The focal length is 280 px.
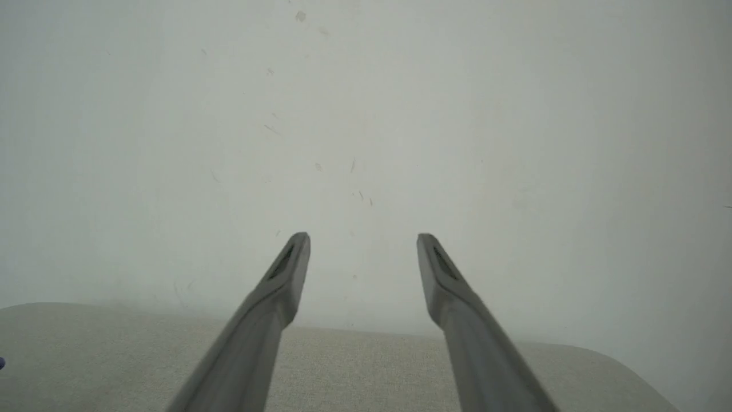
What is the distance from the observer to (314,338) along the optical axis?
0.425m

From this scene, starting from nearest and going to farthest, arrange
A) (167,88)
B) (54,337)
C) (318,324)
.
(54,337)
(167,88)
(318,324)

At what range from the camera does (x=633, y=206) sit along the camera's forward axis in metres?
0.473

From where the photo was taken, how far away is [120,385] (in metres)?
0.310

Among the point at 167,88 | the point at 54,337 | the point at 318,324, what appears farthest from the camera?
the point at 318,324

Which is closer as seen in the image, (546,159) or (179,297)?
(546,159)

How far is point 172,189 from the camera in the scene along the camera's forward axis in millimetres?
533

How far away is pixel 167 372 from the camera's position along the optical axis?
336mm

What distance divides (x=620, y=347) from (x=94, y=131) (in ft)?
3.639

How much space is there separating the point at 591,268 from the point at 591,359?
0.530 ft

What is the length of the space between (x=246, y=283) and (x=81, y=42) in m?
0.545

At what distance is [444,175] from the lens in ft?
1.605

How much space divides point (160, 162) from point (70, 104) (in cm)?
21.1

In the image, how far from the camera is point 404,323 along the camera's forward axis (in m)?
0.569

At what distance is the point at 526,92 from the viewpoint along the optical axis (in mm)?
452

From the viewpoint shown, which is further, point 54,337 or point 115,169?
point 115,169

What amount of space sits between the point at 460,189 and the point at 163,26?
0.589m

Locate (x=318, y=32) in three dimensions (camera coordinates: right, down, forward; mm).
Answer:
(-74, -285, 459)

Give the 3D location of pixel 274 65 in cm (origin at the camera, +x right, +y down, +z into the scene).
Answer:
(-15.0, -23.6, 47.2)

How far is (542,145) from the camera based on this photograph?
1.531 ft

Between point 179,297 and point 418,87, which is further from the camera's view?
point 179,297

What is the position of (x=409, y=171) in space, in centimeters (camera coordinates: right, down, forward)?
(8.0, -5.9, 49.1)

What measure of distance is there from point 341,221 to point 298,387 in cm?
27.2
